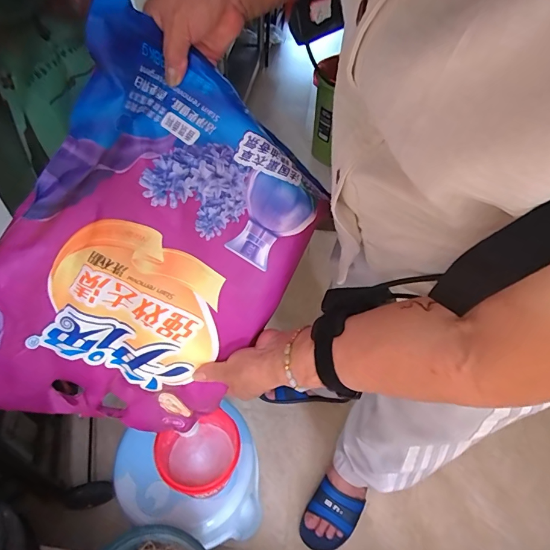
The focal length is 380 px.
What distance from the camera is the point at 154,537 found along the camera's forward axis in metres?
0.615

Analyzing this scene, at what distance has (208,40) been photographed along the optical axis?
371mm

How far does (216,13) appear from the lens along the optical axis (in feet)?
1.132

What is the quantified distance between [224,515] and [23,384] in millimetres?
439

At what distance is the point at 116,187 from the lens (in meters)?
0.418

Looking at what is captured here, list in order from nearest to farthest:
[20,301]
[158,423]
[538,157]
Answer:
1. [538,157]
2. [20,301]
3. [158,423]

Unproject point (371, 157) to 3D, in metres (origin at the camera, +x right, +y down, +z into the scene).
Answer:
(0.068, -0.084, 0.273)

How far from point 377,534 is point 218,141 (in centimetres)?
94.8

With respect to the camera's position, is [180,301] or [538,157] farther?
[180,301]

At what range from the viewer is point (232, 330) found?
1.439 feet

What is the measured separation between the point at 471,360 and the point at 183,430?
0.444 m

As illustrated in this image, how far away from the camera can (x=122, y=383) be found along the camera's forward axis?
0.523m

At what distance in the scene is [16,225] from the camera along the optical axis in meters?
0.386

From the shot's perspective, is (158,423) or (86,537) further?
(86,537)

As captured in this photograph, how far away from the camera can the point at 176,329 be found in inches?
17.48

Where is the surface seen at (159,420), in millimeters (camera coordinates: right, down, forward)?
(-169, 210, 550)

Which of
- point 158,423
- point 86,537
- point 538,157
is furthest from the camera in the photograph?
point 86,537

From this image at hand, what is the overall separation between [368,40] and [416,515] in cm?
105.7

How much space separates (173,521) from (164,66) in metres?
0.715

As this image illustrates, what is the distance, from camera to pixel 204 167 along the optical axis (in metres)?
0.400

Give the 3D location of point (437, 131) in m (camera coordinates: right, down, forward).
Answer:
(0.072, -0.064, 0.172)

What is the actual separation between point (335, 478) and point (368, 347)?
747 millimetres

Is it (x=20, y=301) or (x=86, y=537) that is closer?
(x=20, y=301)
